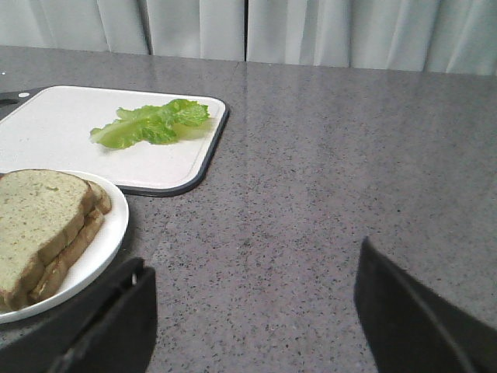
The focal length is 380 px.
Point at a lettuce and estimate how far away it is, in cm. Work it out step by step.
Location: (156, 124)
Endpoints: (90, 134), (208, 115)
Span in the image = √((208 − 90)² + (134 − 115)²) = 120 px
Real span ≈ 15.0 cm
Distance from the camera = focal length × real span / span in the image = 380 × 15.0 / 120 = 47.5 cm
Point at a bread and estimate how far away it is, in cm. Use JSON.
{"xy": [50, 214], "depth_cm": 33.8}
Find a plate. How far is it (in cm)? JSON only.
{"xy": [99, 254], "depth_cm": 34.0}
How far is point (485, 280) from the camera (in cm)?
33.5
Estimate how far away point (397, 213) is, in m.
0.403
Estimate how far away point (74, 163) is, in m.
0.460
